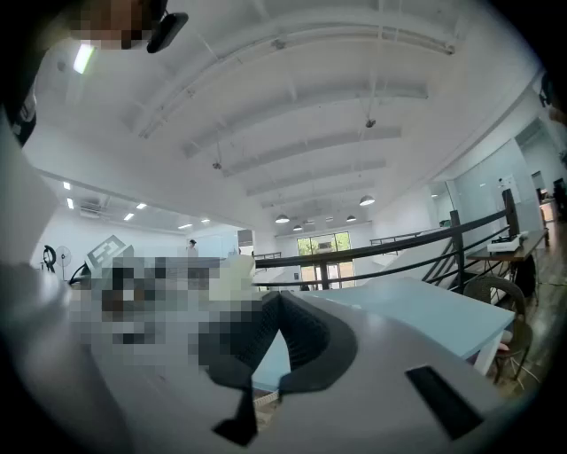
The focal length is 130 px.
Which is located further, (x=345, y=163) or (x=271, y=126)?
(x=345, y=163)

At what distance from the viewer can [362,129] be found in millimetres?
2839

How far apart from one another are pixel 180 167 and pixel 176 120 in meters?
1.478

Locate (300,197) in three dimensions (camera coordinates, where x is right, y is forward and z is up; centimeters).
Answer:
(80.7, 607.2, 126.6)

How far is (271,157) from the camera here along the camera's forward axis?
3852mm

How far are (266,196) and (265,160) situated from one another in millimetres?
2193

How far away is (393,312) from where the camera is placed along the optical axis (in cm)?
42.3

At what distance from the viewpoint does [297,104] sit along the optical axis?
219.4cm

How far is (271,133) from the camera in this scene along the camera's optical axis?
3008 millimetres

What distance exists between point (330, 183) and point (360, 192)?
74.59 inches

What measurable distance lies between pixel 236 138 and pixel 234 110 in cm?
84.4

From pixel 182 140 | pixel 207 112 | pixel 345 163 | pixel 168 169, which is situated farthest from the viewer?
pixel 345 163

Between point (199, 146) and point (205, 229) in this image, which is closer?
point (199, 146)

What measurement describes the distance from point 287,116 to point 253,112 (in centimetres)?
75.8

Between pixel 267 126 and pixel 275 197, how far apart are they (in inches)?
138.65

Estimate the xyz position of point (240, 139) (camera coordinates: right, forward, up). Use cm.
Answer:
(-110.5, 304.0, 220.0)

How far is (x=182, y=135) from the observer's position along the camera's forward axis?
2346 mm

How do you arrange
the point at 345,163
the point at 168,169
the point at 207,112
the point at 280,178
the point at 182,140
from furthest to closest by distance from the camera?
the point at 280,178 → the point at 345,163 → the point at 168,169 → the point at 182,140 → the point at 207,112

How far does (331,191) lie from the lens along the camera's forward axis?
5.672 m

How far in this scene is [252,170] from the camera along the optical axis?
4.423 meters

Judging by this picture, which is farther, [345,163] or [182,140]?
[345,163]

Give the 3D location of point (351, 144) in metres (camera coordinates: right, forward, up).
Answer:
(2.037, 3.408, 2.416)

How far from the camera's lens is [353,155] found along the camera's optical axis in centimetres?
390.6
